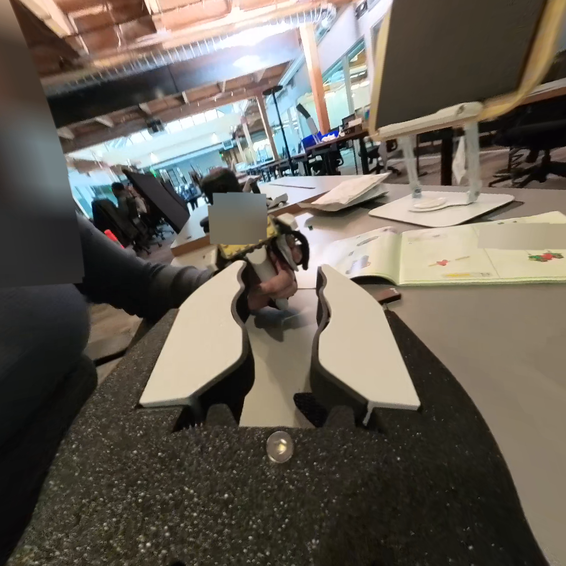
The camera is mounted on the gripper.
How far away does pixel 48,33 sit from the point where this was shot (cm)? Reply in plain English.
Relative to the camera, pixel 48,33 sits at a depth of 323.0 centimetres.
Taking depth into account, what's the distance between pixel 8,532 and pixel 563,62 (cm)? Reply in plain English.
Going straight from pixel 8,532 to pixel 563,62 covers 309.0 centimetres.
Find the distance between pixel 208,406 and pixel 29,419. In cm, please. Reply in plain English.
Between pixel 208,406 and pixel 29,419, the distance is 26.2 centimetres.
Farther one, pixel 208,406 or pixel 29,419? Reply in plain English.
Of pixel 208,406 and pixel 29,419, the more distant from the viewpoint is pixel 29,419.
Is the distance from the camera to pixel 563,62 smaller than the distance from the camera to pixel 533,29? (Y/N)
N.
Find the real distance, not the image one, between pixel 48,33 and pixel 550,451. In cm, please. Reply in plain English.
The vector from pixel 48,33 to pixel 550,451 has a length of 573.7 centimetres.
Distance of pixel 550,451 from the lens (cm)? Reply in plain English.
From the viewpoint of this photo, pixel 550,451 is 13.4 centimetres away.
